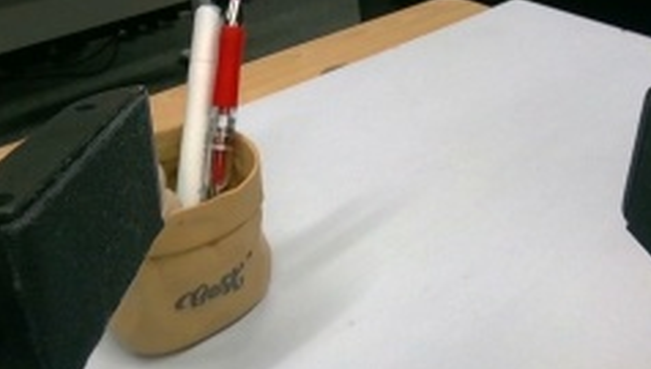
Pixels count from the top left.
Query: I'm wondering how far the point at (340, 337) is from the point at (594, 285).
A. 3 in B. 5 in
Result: B. 5 in
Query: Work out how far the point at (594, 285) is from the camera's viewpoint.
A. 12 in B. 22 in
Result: A. 12 in
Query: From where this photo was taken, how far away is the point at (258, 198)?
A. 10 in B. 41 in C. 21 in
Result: A. 10 in
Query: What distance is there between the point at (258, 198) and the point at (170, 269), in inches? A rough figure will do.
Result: 2 in
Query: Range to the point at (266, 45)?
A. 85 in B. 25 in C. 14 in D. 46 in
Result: A. 85 in
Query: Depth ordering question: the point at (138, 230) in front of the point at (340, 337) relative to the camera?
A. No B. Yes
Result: B. Yes
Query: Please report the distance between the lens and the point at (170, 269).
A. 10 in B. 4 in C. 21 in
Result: A. 10 in
